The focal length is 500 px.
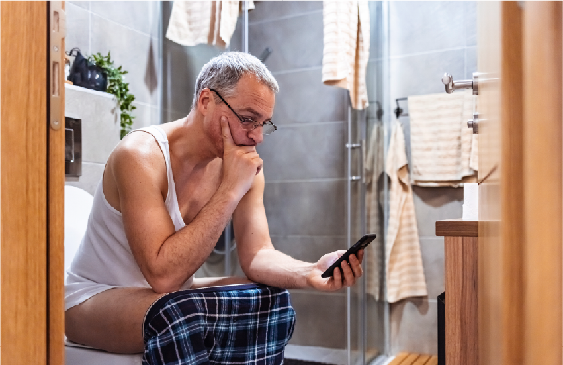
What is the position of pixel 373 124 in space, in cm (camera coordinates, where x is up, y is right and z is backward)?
(29, 45, -244)

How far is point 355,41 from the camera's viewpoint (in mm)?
2143

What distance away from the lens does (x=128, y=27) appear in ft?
7.34

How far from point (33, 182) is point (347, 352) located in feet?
6.37

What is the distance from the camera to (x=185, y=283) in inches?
49.3

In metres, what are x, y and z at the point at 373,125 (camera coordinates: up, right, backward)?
(0.28, 0.45, -2.44)

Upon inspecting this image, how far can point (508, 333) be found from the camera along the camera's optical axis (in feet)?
0.67

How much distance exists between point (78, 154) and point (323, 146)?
3.65 feet

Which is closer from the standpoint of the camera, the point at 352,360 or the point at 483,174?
the point at 483,174

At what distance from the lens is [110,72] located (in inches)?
77.7

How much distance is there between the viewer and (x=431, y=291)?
8.07ft

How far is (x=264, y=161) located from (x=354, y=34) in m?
0.72

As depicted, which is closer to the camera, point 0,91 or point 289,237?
point 0,91

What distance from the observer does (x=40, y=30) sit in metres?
0.50

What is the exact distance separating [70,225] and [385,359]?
1.69m

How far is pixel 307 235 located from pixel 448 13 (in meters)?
1.32

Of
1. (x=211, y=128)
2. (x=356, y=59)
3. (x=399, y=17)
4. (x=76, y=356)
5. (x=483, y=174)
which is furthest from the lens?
(x=399, y=17)

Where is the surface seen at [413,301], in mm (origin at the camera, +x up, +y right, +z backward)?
(-597, 661, -2484)

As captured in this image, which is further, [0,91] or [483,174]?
[483,174]

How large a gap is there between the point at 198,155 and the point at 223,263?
104cm

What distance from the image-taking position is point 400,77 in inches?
102

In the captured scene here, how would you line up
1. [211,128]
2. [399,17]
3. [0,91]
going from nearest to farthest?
[0,91]
[211,128]
[399,17]

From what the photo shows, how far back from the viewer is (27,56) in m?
0.48
